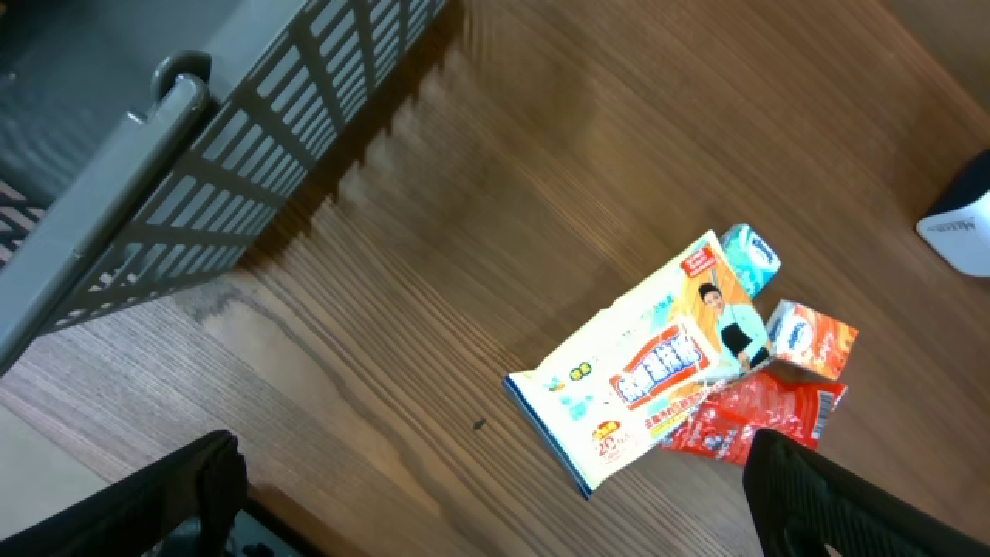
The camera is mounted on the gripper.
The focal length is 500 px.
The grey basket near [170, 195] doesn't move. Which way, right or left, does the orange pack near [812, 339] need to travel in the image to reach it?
Left.

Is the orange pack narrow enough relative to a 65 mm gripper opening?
Yes.

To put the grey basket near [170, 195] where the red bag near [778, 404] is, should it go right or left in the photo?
Right.

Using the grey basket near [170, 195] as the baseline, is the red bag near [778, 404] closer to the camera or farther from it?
Farther.

